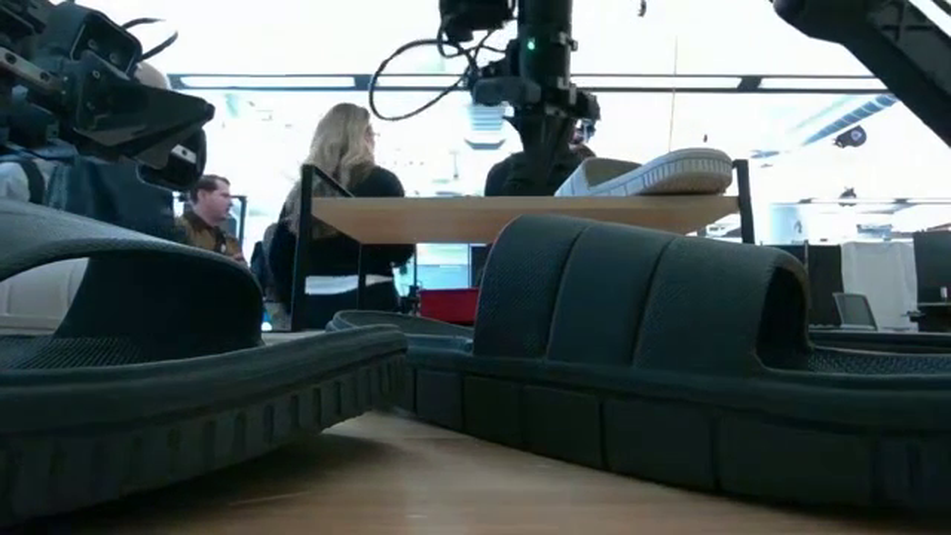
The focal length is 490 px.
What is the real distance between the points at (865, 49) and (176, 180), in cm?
60.9
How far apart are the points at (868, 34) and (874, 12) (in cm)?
1.7
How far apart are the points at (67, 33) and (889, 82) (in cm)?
65.8
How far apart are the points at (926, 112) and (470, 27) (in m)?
0.413
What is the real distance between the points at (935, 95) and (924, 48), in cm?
3.9
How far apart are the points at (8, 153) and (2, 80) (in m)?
0.102
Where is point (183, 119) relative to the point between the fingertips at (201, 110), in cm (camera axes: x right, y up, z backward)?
-1.1, -0.7, 0.3
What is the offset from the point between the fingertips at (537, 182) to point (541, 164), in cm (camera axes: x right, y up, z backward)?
0.2, 1.6, 1.8
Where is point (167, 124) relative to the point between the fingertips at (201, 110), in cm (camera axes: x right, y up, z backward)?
-2.1, -1.1, 0.5
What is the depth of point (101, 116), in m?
0.335
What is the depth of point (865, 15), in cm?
39.8
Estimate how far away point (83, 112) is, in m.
0.329
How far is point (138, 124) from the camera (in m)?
0.338
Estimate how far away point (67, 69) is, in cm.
33.0
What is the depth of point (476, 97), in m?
0.448
